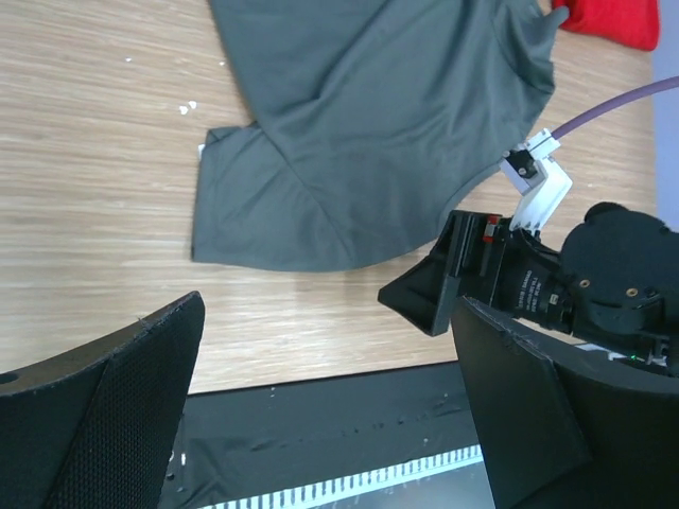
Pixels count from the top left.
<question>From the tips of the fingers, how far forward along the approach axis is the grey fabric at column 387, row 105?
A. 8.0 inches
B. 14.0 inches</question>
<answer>B</answer>
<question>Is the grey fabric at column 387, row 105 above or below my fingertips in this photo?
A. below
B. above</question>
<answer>B</answer>
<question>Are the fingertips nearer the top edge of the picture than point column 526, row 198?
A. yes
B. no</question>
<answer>B</answer>
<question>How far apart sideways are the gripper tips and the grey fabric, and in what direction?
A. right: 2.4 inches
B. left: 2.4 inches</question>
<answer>A</answer>
